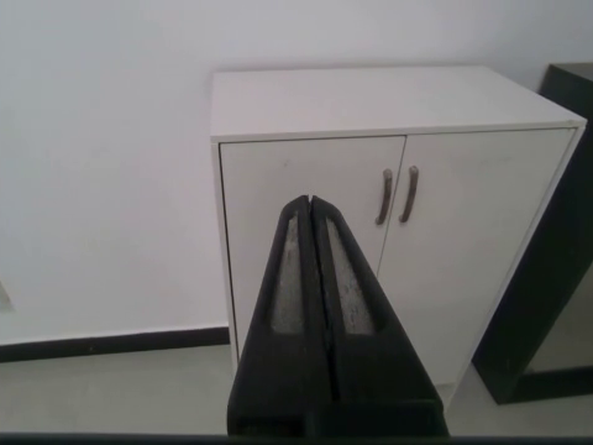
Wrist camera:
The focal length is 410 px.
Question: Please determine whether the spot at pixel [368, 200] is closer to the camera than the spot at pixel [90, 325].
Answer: Yes.

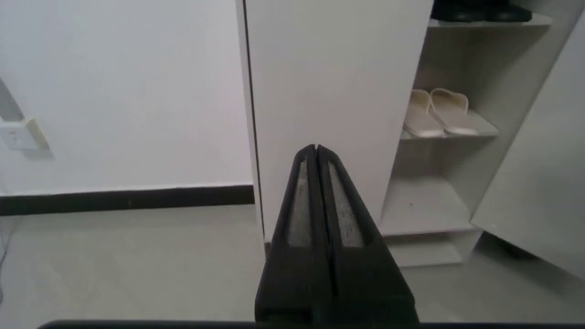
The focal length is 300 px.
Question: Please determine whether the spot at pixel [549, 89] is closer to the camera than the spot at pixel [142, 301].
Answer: Yes.

